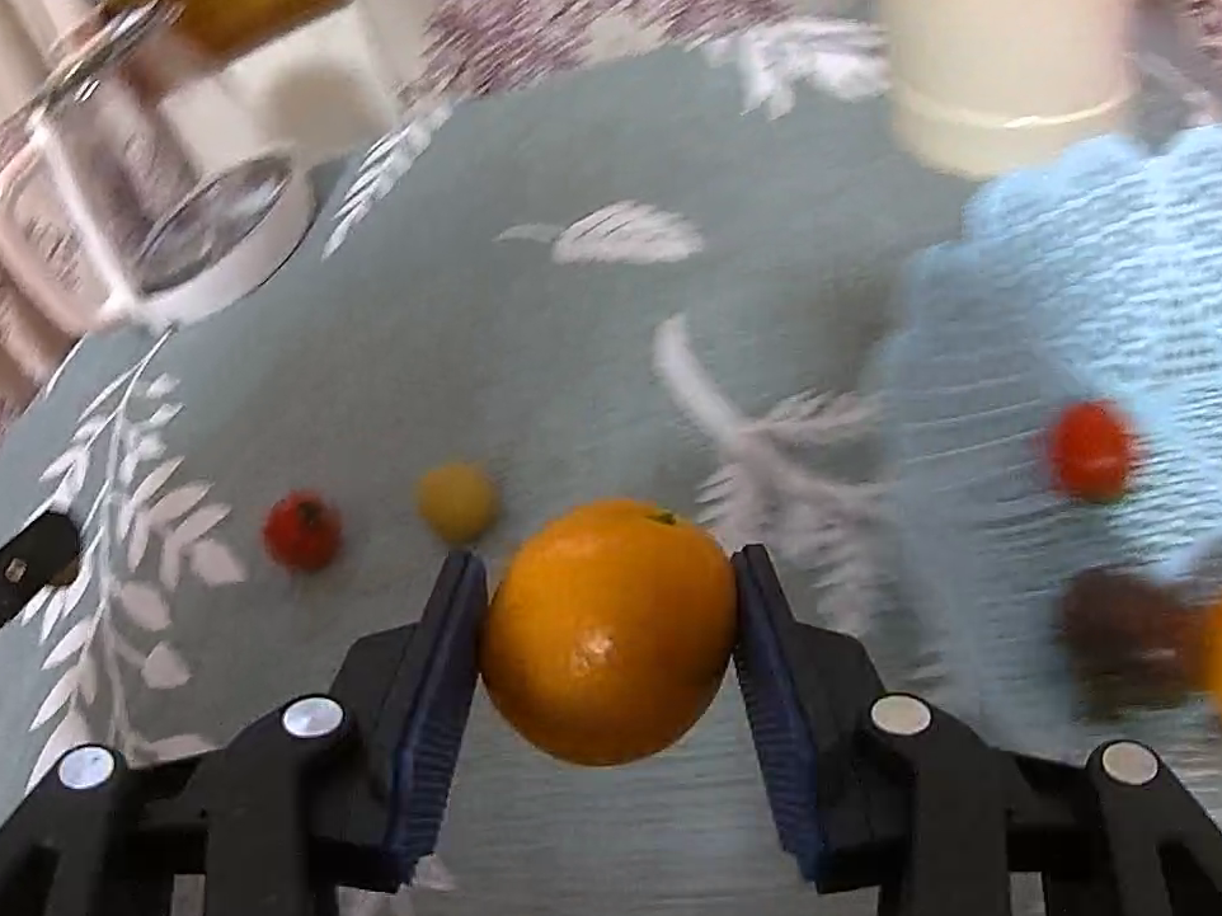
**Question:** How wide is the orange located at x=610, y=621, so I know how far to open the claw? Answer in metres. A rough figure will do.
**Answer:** About 0.03 metres.

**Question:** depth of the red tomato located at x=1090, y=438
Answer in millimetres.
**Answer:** About 175 millimetres.

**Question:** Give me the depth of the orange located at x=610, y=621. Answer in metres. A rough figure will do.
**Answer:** About 0.10 metres.

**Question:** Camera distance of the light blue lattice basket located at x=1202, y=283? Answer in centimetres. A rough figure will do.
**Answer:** About 20 centimetres.

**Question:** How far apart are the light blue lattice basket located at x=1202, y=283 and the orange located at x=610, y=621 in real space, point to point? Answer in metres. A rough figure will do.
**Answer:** About 0.22 metres.

